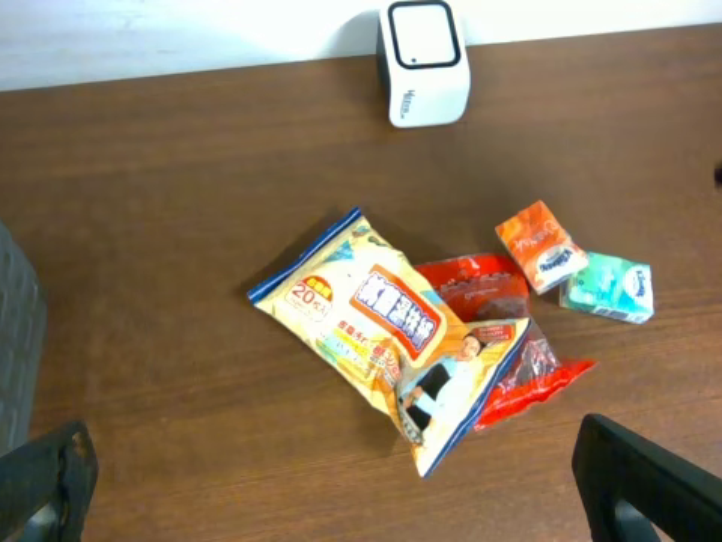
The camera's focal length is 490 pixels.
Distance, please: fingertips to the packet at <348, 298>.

I'd put it at 12.3 inches.

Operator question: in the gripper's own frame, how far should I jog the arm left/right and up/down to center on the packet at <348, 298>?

It's 0.3 inches right and 5.0 inches down.

